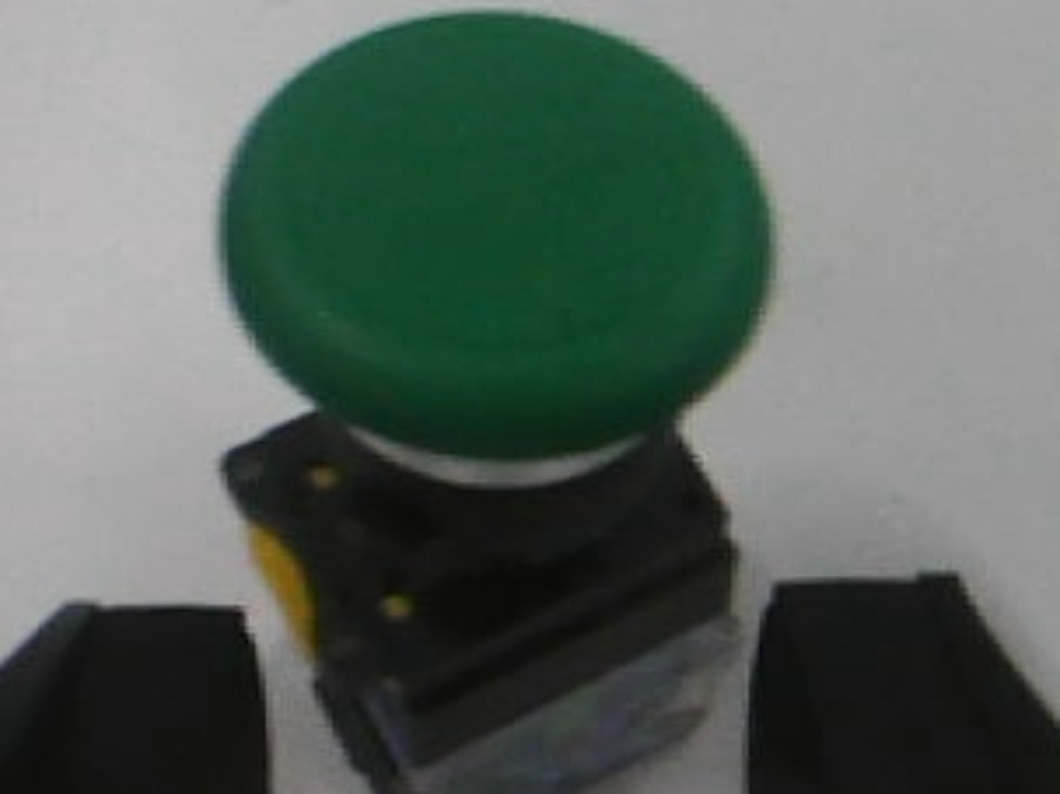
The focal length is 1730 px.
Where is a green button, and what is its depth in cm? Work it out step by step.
Position in the image: (498, 222)
Endpoints: (222, 234), (767, 234)
Size in pixels = 767 - 222 = 545 px
True size ≈ 3.5 cm
Depth = focal length * true size / size in pixels = 1730 * 3.5 / 545 = 11.1 cm
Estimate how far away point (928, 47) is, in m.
0.234
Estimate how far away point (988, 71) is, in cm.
23.1
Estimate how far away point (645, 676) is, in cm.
14.5
